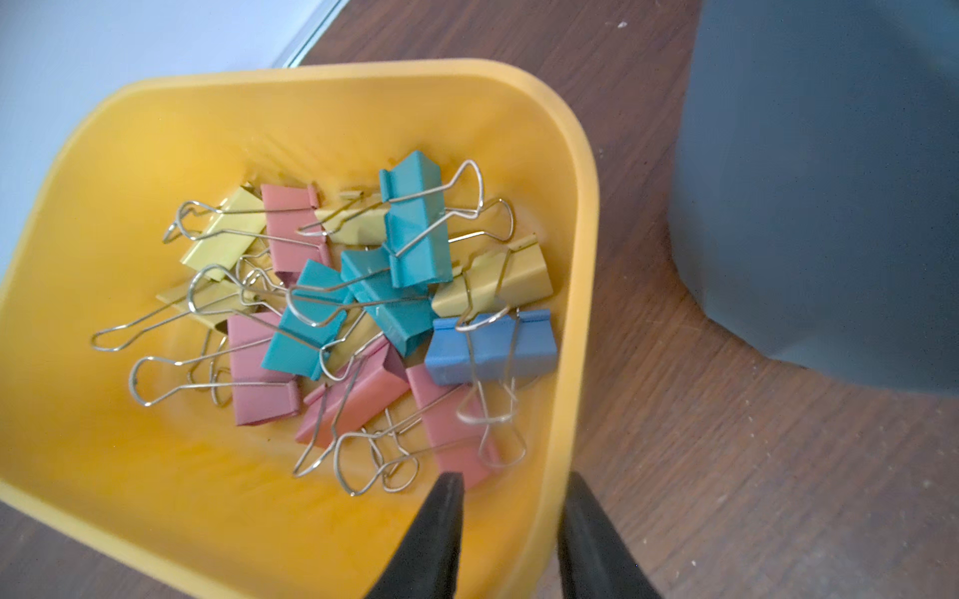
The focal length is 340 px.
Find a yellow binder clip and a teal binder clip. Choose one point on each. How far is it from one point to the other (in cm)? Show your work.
Yellow binder clip: pixel (507, 275), depth ≈ 14.5 cm
Teal binder clip: pixel (401, 310), depth ≈ 15.5 cm
Offset across the image ≈ 5.1 cm
Depth offset = 15.5 - 14.5 = 1.0 cm
Distance = sqrt(offset across the image^2 + depth offset^2) = sqrt(5.1^2 + 1.0^2) = 5.2 cm
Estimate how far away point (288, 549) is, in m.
0.127
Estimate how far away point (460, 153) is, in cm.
14.7
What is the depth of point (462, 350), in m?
0.144
